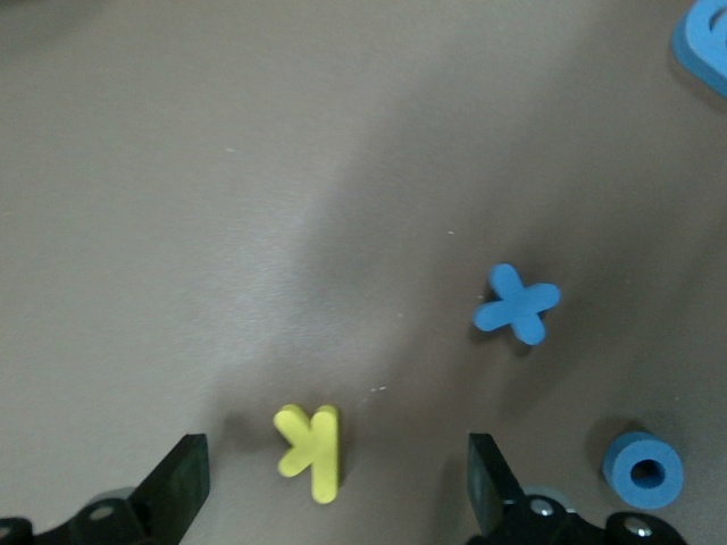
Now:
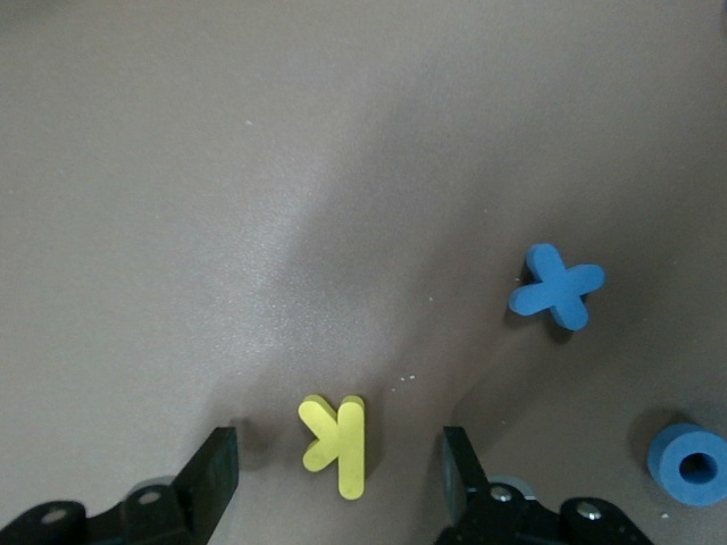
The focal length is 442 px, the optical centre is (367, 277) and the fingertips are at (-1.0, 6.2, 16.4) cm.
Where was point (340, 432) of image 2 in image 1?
[314, 439]
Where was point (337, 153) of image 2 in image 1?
[313, 178]
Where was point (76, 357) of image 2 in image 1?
[68, 368]
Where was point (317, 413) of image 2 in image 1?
[292, 422]
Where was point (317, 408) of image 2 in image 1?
[292, 417]
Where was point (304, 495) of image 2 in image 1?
[281, 499]
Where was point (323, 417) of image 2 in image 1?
[297, 425]
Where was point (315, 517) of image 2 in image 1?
[290, 520]
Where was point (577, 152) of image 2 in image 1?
[535, 178]
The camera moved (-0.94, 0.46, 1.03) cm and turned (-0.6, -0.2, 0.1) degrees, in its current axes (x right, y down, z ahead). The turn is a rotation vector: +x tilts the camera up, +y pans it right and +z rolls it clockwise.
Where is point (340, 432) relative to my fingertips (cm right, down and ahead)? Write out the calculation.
In image 1: (314, 439)
Lens distortion: small
Without the rotation = (314, 439) rotated by (0.6, 0.2, -0.1) degrees = (316, 434)
Parallax in x = 316 − 340 = -24 px
Pixels from centre = 316 − 367 = -51 px
Depth = (focal length × move right − pixels from centre × move ahead) ÷ parallax = (442 × (-0.94) − (-51) × 1.03) ÷ (-24) = (-415.48 − (-52.53)) ÷ (-24) = -362.95 ÷ (-24) = 15.1 cm
Right of the camera = (x − centre x) × depth ÷ focal length = (340 − 367) × 15.1 ÷ 442 = -0.9 cm
Down from the camera = (y − centre y) × depth ÷ focal length = (432 − 277) × 15.1 ÷ 442 = 5.3 cm
Offset = (right, down, depth) − fingertips = (-0.9, 5.3, 15.1) − (-1.0, 6.2, 16.4) = (0.1, -0.9, -1.3) cm
Between the fingers? maybe
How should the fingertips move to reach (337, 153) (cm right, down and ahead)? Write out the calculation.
In image 1: (313, 178)
Lens distortion: small
Without the rotation = (313, 178) rotated by (0.6, 0.2, -0.1) degrees = (314, 173)
Parallax in x = 314 − 337 = -23 px
Pixels from centre = 314 − 367 = -53 px
Depth = (focal length × move right − pixels from centre × move ahead) ÷ parallax = (442 × (-0.94) − (-53) × 1.03) ÷ (-23) = (-415.48 − (-54.59)) ÷ (-23) = -360.89 ÷ (-23) = 15.7 cm
Right of the camera = (x − centre x) × depth ÷ focal length = (337 − 367) × 15.7 ÷ 442 = -1.1 cm
Down from the camera = (y − centre y) × depth ÷ focal length = (153 − 277) × 15.7 ÷ 442 = -4.4 cm
Offset = (right, down, depth) − fingertips = (-1.1, -4.4, 15.7) − (-1.0, 6.2, 16.4) = (-0.1, -10.6, -0.7) cm
Between the fingers? no
